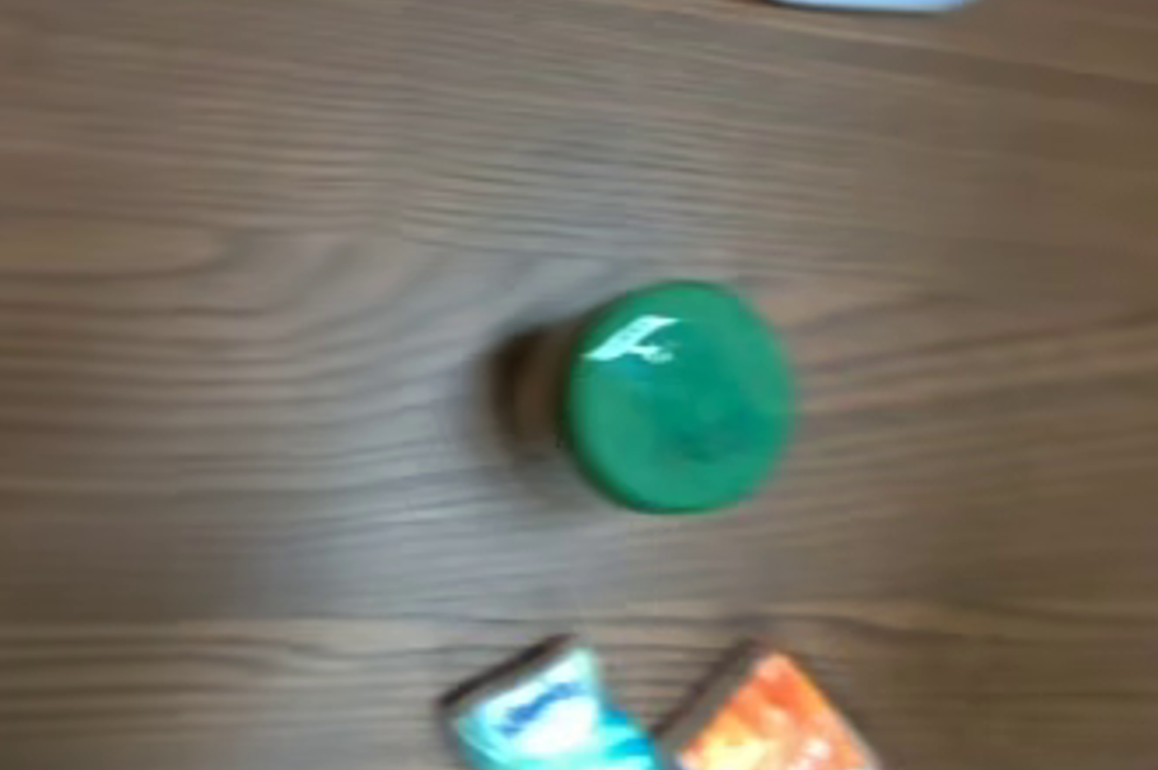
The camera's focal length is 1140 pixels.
Prompt: The green-lidded jar seen at (669, 390): how wide? (Unit: cm) Answer in a sentence.
Response: I'd say 7.0 centimeters.

Prompt: Please report the distance between the lens and the green-lidded jar seen at (669, 390). (Unit: cm) Answer in a sentence.
Response: I'd estimate 31.4 centimeters.

